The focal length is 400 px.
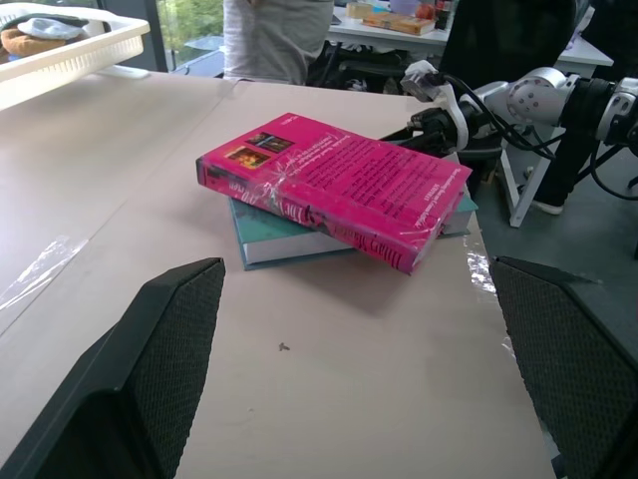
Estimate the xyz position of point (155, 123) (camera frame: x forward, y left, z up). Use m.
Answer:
(0.550, 0.230, 0.166)

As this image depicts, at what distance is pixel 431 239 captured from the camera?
32.3 cm

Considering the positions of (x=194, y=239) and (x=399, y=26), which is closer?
(x=194, y=239)

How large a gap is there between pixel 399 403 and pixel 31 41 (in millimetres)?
623

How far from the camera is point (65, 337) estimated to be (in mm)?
275

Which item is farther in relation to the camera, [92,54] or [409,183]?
[92,54]

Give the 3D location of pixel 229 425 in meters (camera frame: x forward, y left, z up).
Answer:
(0.233, 0.053, -0.110)

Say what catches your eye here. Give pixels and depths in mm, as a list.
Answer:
- person [274, 35]: 943 mm

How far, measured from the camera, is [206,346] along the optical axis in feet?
0.289

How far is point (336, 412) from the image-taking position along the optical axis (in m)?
0.246

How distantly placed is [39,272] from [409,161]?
1.149ft

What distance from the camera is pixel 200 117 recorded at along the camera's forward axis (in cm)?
57.5

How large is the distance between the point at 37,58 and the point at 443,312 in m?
0.517

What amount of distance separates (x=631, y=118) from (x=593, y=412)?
429 mm

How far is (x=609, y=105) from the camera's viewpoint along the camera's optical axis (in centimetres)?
38.3

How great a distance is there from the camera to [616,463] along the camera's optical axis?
6.2 centimetres

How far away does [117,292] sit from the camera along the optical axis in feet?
1.015

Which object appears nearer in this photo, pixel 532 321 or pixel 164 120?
pixel 532 321
